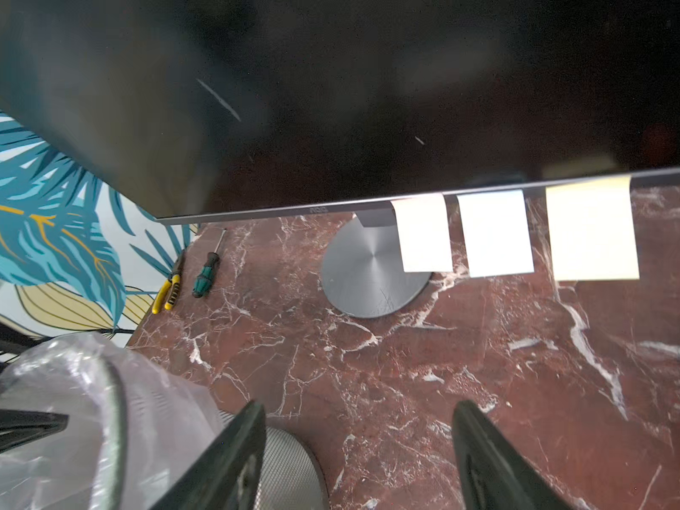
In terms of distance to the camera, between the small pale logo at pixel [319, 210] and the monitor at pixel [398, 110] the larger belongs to the small pale logo.
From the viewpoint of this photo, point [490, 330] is 350 mm away.
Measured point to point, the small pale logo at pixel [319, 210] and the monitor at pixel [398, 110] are 153 mm apart.
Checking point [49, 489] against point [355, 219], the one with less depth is point [49, 489].
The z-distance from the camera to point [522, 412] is 296 mm.
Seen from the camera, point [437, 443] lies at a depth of 316 mm.
